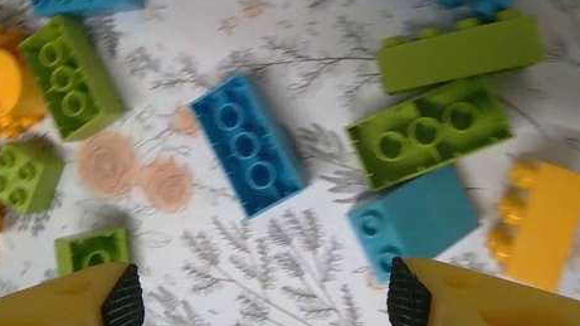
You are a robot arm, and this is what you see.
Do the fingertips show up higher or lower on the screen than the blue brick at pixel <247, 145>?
lower
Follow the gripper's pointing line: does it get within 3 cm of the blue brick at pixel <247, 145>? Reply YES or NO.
NO
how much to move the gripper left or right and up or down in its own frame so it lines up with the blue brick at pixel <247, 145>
left 0.6 cm; down 5.2 cm
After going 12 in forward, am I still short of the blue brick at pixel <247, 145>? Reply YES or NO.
NO
